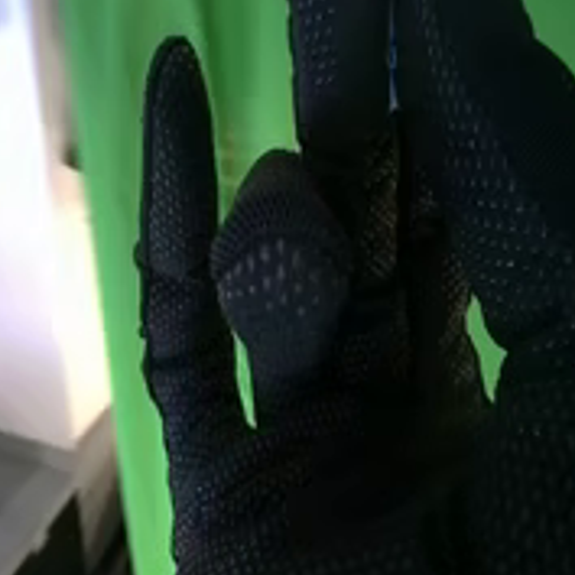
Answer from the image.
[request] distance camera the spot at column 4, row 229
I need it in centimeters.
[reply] 283.9
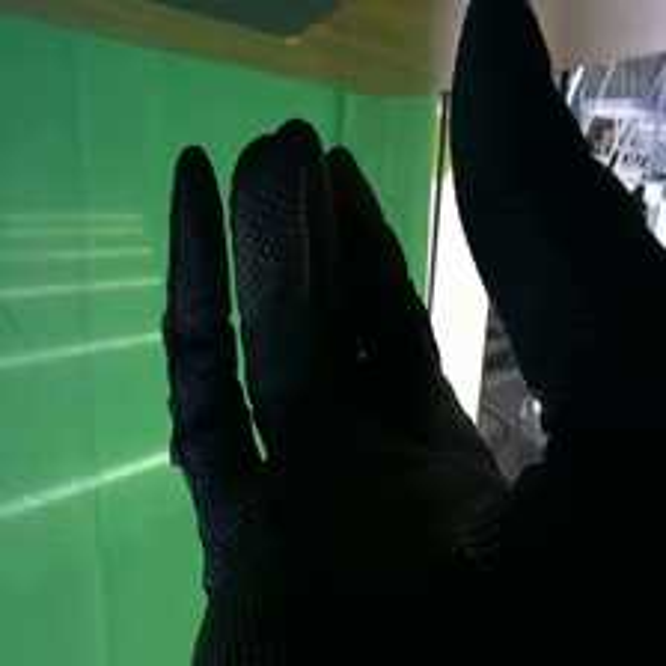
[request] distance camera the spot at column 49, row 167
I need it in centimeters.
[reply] 60.8
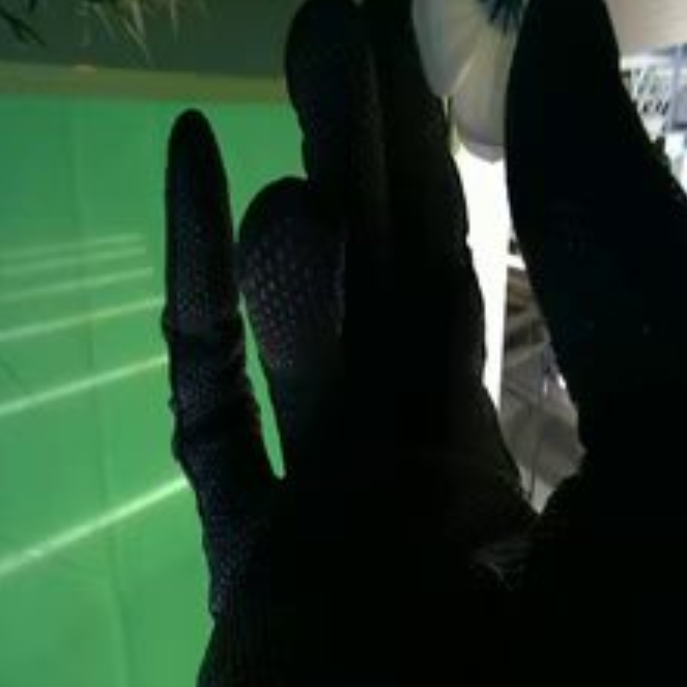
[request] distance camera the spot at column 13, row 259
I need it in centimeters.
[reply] 61.6
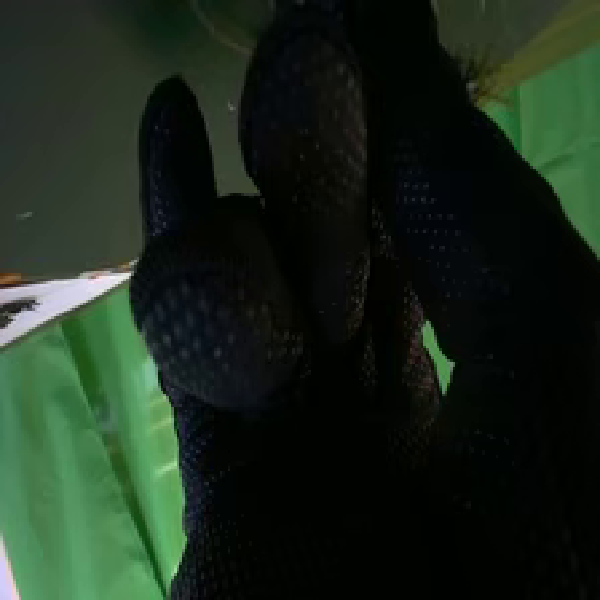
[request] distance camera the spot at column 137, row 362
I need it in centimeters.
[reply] 85.3
